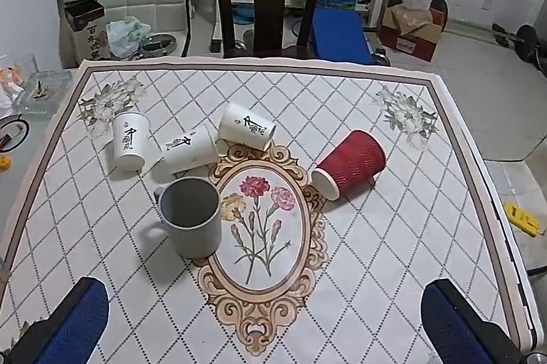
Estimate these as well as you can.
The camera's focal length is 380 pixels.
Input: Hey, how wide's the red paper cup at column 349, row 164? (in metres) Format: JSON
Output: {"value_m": 0.084}
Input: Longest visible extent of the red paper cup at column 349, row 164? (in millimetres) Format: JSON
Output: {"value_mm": 131}
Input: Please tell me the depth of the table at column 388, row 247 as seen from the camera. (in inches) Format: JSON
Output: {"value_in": 22.9}
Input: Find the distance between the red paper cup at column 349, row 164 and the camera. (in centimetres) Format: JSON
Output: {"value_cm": 60.0}
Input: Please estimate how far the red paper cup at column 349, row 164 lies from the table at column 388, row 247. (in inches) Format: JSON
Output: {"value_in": 5.9}
